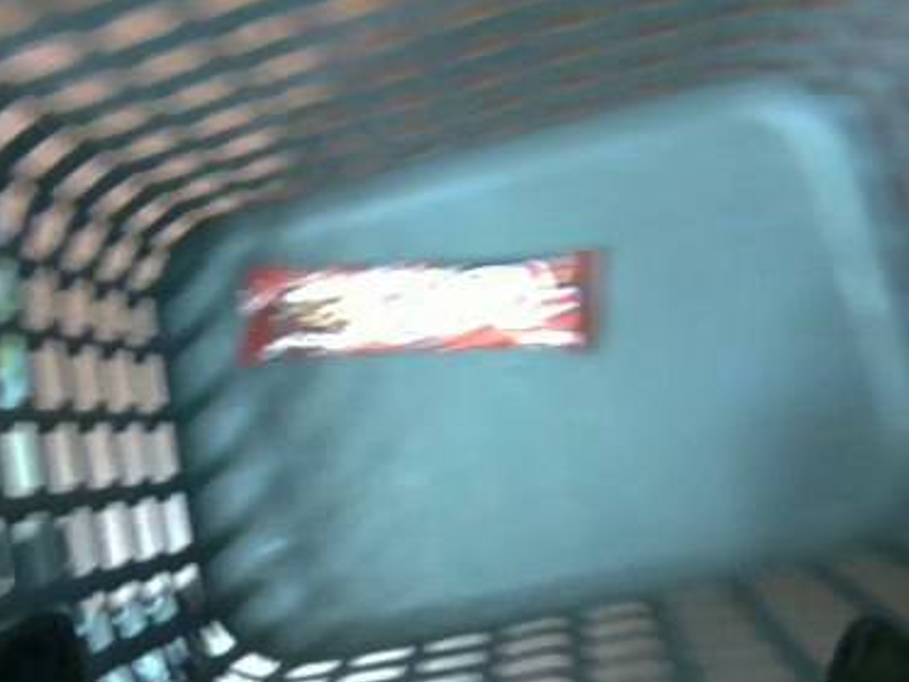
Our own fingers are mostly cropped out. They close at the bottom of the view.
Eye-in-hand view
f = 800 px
Relative to the gripper, how far over to the left or right is the red snack wrapper at pixel (327, 312)? Left 6 cm.
What distance along the pointing axis separates the jaws from the red snack wrapper at pixel (327, 312)? 32 cm.
